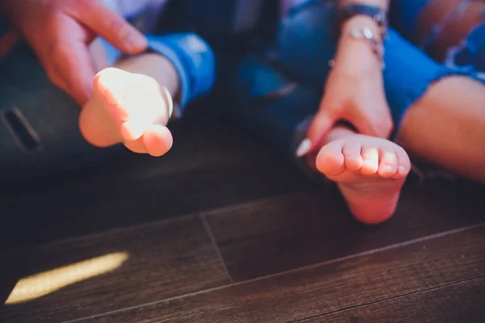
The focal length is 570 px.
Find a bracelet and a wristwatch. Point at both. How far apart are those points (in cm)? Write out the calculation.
Bracelet: pixel (369, 39), depth ≈ 72.8 cm
Wristwatch: pixel (364, 11), depth ≈ 75.2 cm
Difference across the image ≈ 4.1 cm
Depth difference = 75.2 - 72.8 = 2.4 cm
Total distance = √(difference across the image² + depth difference²) = √(4.1² + 2.4²) = 4.8 cm
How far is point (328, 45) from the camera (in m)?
0.764
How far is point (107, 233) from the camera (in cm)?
70.8
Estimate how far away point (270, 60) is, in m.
0.846
